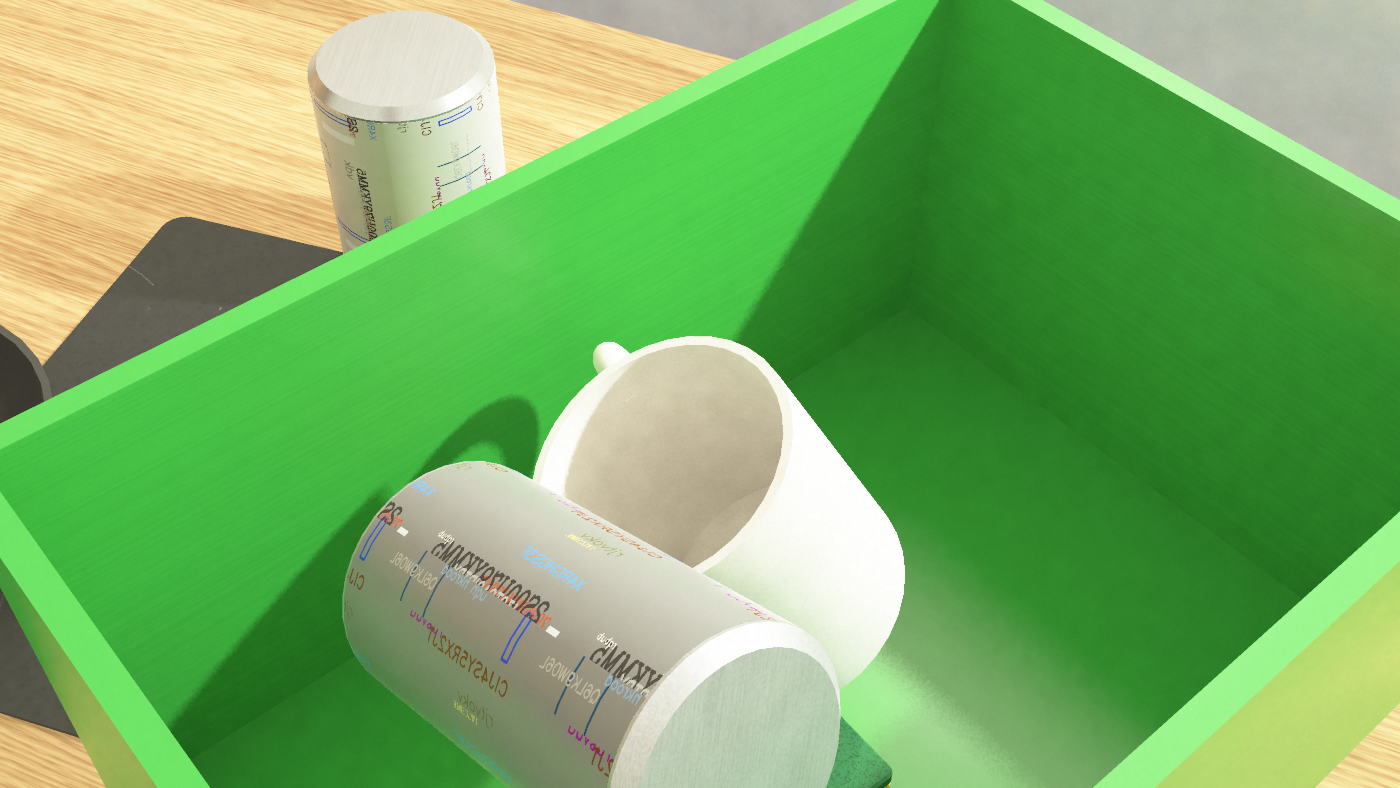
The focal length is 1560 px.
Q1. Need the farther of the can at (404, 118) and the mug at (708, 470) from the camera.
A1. The can is the more distant one.

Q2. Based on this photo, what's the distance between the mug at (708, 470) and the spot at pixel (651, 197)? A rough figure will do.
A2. About 4 inches, straight-line.

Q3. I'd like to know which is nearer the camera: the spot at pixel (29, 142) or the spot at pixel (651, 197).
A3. The spot at pixel (651, 197) is closer.

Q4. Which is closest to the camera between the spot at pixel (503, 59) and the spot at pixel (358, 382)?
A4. I'd say the spot at pixel (358, 382).

